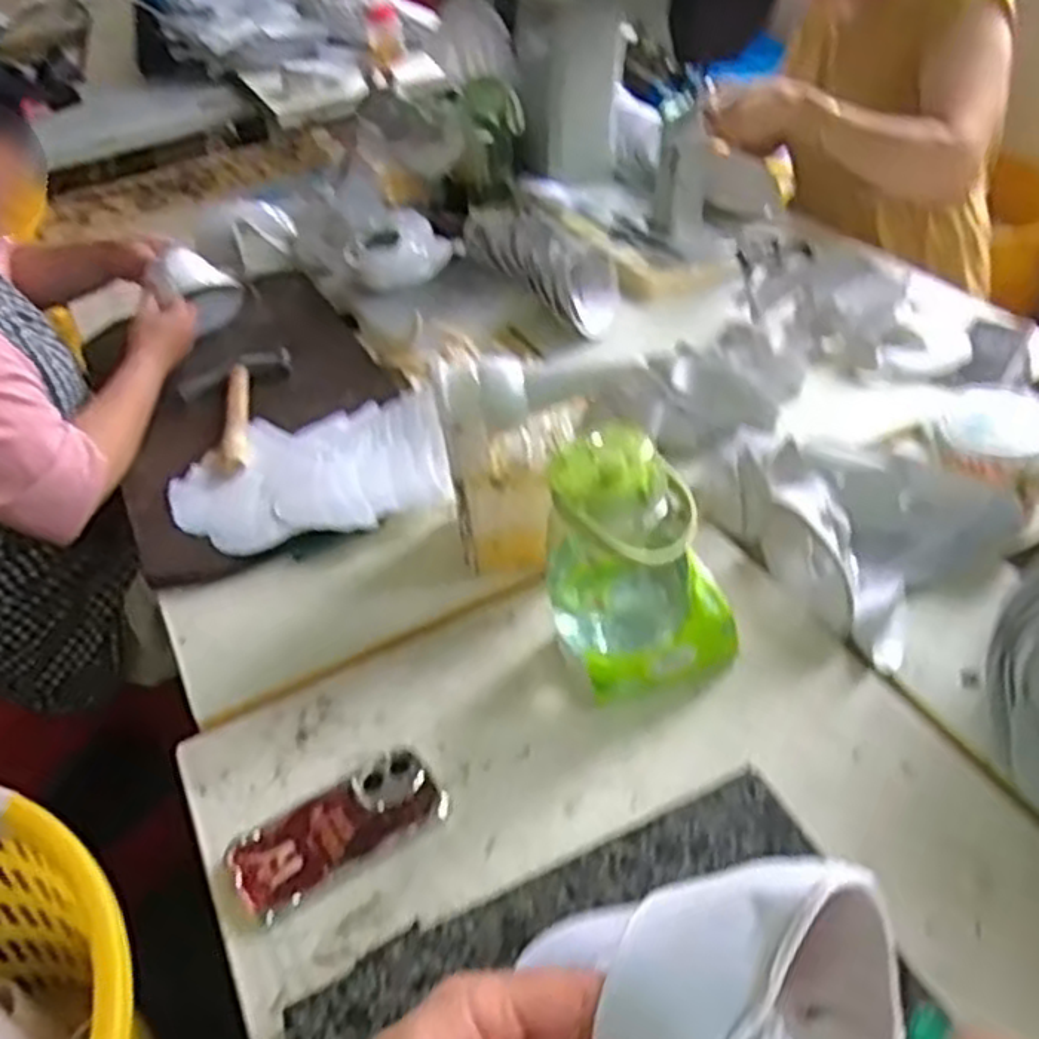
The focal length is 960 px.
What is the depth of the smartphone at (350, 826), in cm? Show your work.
Edges: (237, 893), (433, 774)
Real size across the line of sight ≈ 18.0 cm
Size in pixels = √((433 − 237)² + (893 − 774)²) = 229 px
Depth = focal length × real size / size in pixels = 960 × 18.0 / 229 = 75.5 cm
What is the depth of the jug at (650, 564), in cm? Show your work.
Edges: (583, 433), (667, 686)
Real size across the line of sight ≈ 22.0 cm
Size in pixels = √((667 − 583)² + (686 − 433)²) = 267 px
Depth = focal length × real size / size in pixels = 960 × 22.0 / 267 = 79.1 cm
